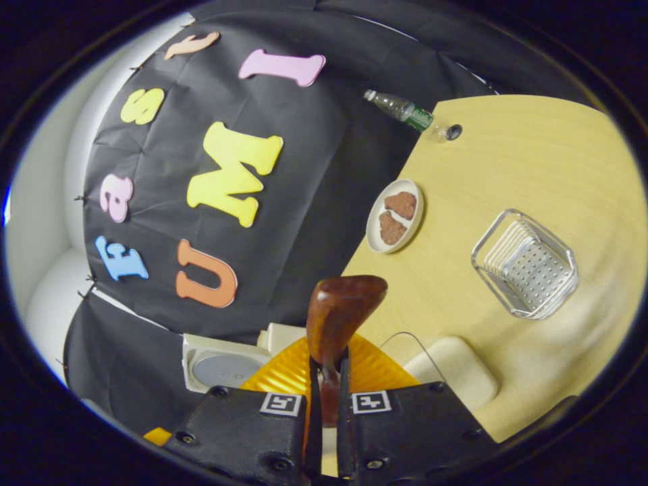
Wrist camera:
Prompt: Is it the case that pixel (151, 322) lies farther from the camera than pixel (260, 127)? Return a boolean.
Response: True

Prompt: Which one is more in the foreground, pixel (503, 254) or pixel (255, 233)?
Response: Pixel (503, 254)

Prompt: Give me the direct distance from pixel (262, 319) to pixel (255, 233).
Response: 41.5cm

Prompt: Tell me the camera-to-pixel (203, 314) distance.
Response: 80.6cm

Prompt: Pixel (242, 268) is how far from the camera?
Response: 79.1cm

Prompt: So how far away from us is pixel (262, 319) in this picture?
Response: 84.0cm

